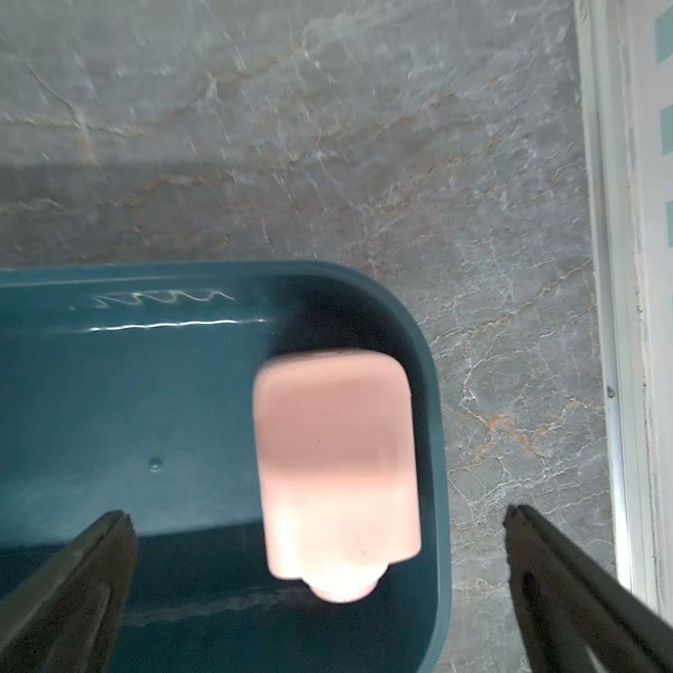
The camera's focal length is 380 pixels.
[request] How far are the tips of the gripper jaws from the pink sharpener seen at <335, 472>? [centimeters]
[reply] 2.8
